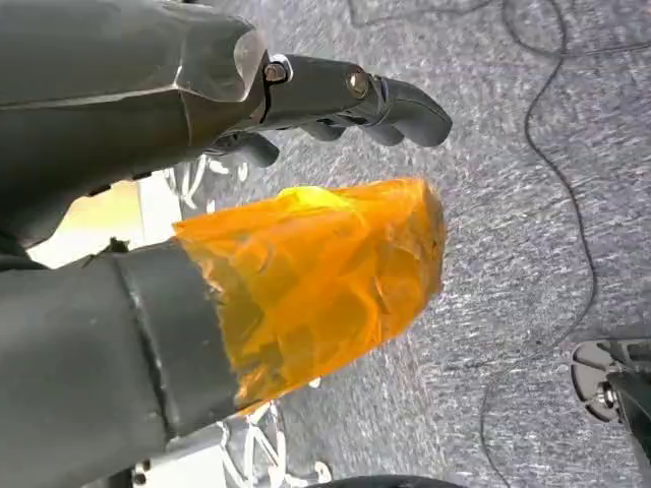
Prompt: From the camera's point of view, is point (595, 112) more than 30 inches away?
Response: no

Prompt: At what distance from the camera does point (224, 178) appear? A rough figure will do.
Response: 41 inches

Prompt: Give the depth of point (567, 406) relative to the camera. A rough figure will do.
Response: 20 inches

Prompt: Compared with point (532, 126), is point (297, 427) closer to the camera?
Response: no

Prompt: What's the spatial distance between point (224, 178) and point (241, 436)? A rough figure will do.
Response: 23 inches

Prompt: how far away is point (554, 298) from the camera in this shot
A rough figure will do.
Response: 20 inches

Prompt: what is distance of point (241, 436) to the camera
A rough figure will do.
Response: 38 inches

